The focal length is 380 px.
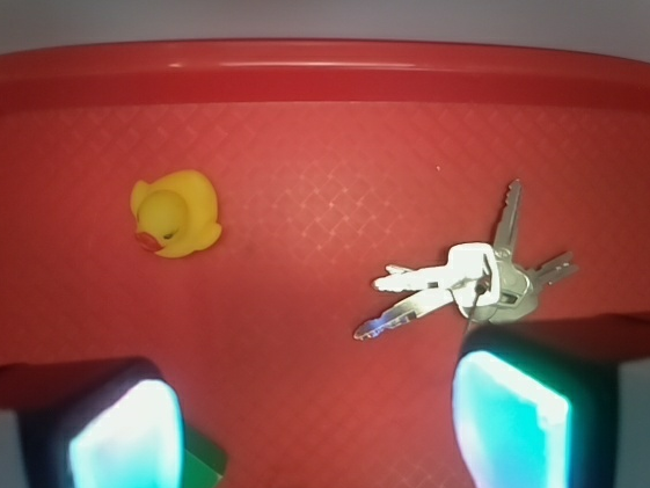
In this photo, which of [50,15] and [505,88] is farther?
[505,88]

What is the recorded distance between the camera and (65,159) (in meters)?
0.134

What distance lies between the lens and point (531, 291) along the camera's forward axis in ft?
0.520

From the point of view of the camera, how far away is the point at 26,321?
135mm

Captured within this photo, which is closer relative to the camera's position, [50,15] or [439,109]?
[50,15]

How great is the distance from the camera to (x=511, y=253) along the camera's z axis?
6.17 inches

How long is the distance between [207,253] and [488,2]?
13.6cm

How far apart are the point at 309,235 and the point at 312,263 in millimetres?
11

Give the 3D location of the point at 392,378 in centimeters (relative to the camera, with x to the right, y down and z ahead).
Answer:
(2.8, 5.5, 15.5)

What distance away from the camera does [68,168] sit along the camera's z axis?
0.135m

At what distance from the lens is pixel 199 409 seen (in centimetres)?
14.5

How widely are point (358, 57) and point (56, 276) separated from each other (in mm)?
136

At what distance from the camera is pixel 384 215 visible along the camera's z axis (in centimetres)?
15.2

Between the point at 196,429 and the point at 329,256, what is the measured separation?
0.085 m

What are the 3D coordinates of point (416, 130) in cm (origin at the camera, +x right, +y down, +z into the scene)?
(3.7, -4.5, 15.2)

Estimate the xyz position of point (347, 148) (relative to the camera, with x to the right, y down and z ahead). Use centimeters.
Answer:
(0.9, -3.7, 14.9)

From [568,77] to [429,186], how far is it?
72 millimetres

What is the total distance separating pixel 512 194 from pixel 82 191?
0.552 feet

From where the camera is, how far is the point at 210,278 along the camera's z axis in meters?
0.144

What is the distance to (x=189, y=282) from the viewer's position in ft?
0.468
